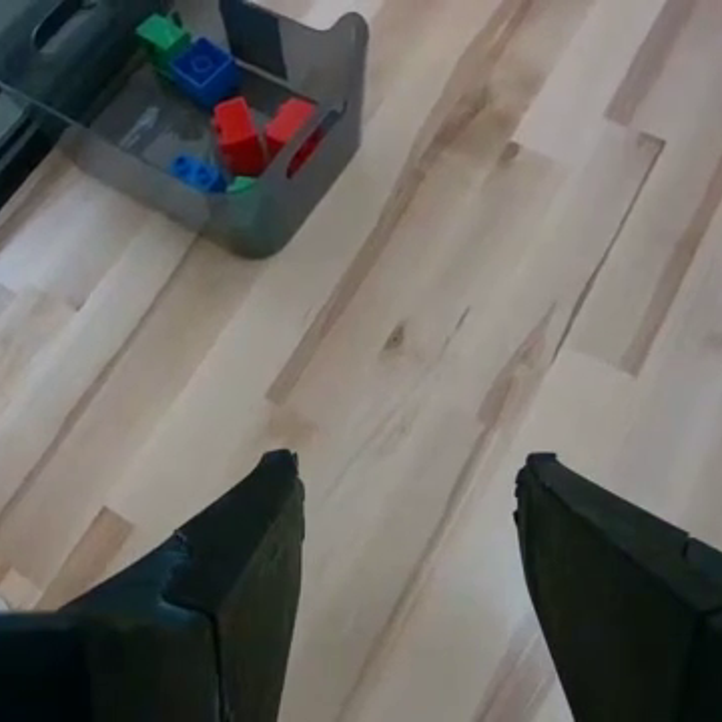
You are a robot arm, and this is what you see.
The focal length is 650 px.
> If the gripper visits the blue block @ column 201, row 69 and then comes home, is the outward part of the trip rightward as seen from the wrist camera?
No
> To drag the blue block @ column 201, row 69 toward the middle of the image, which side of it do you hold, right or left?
Right
